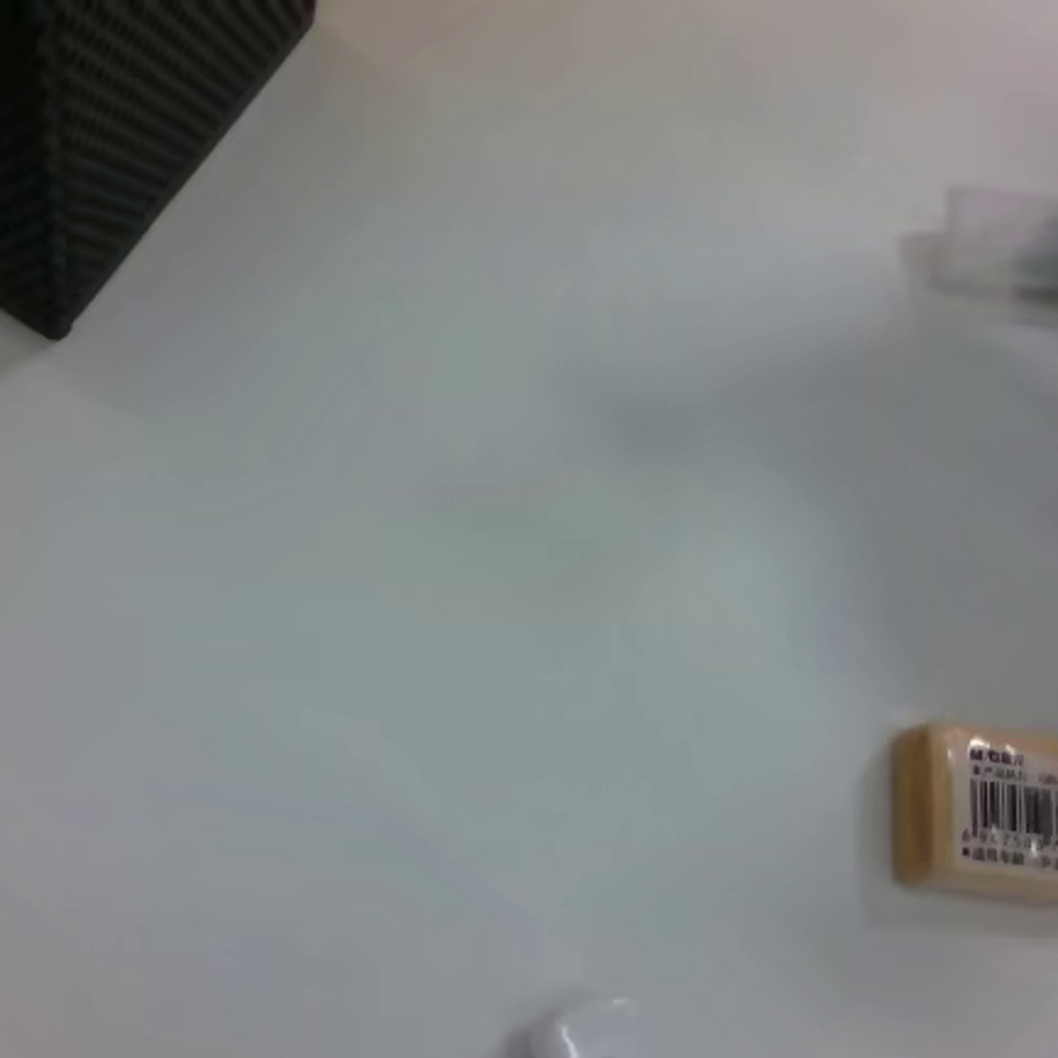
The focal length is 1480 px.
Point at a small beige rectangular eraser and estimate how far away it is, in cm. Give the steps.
Position in the image: (1005, 812)
Opposite edges: (1011, 896), (1026, 731)
Apparent size = √((1026 − 1011)² + (896 − 731)²) = 166 px
Actual size ≈ 2.3 cm
Distance from the camera = focal length × actual size ÷ apparent size = 1480 × 2.3 ÷ 166 = 20.5 cm
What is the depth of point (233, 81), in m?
0.218
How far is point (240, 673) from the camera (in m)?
0.208
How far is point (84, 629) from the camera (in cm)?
20.6
